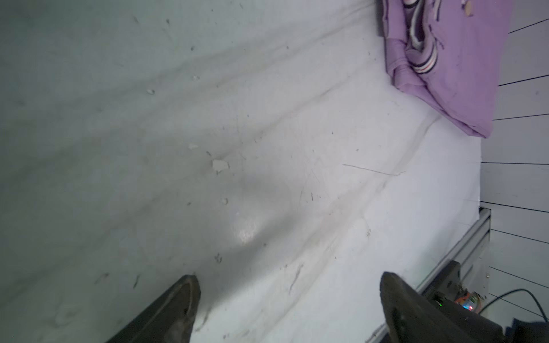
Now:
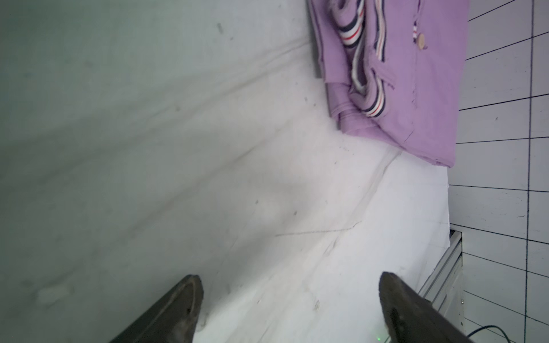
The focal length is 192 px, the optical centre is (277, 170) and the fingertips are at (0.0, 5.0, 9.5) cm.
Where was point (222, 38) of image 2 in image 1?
out of view
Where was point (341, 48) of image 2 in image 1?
[402, 8]
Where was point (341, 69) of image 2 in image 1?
[401, 27]
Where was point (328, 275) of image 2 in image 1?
[378, 210]
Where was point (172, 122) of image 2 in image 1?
[283, 57]
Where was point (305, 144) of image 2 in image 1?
[367, 92]
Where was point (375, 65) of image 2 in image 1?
[432, 22]
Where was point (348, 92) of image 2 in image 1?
[405, 48]
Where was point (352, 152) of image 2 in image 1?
[401, 107]
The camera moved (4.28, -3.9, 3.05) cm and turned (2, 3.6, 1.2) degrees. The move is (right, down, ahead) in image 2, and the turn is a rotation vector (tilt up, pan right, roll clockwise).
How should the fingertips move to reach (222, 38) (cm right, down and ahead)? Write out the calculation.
Match in image 1: out of view, so can't triangulate
Estimated depth ≈ 9.7 cm
Right of the camera ≈ -2.8 cm
Down from the camera ≈ -6.3 cm
From the fingertips = (right, down, depth) - fingertips = (-2.8, -6.3, 9.7) - (0.0, 5.0, 9.5) = (-2.8, -11.3, 0.2) cm
Would closing now pinch that exact spot? no
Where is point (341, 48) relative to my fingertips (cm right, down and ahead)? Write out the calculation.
Match in image 1: (402, 8)
Lens distortion: small
With the camera's turn undone = (402, 8) rotated by (-2, -3.6, -1.2) degrees = (379, 22)
Disparity in x = 379 - 341 = 38 px
Pixels from centre = 379 - 277 = 102 px
Depth = (focal length × move right - pixels from centre × move ahead) / disparity = (192 × 4.28 - 102 × 3.05) / 38 = (821.76 - 311.1) / 38 = 510.66 / 38 = 13.4 cm
Right of the camera ≈ 4.5 cm
Down from the camera ≈ -8.0 cm
From the fingertips = (right, down, depth) - fingertips = (4.5, -8.0, 13.4) - (0.0, 5.0, 9.5) = (4.5, -13.0, 3.9) cm
Would closing now pinch that exact spot? no
